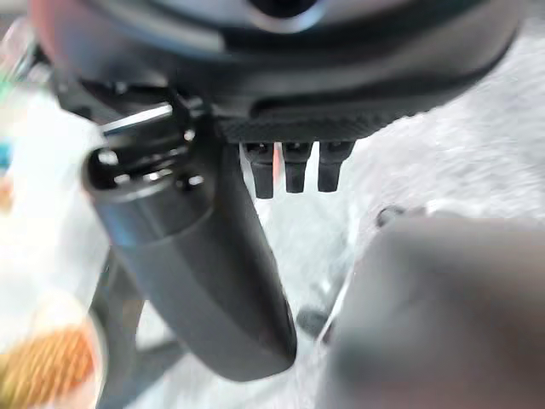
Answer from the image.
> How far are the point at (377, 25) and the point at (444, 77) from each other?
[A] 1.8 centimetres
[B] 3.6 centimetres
A
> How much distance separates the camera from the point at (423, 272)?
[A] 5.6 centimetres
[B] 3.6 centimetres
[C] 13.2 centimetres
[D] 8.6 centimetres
C
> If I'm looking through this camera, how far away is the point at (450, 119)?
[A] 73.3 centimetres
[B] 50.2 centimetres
B
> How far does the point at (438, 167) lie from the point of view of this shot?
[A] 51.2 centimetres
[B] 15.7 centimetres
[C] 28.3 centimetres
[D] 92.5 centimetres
A
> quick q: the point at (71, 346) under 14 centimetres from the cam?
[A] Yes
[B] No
B
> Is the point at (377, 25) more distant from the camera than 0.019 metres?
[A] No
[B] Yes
B
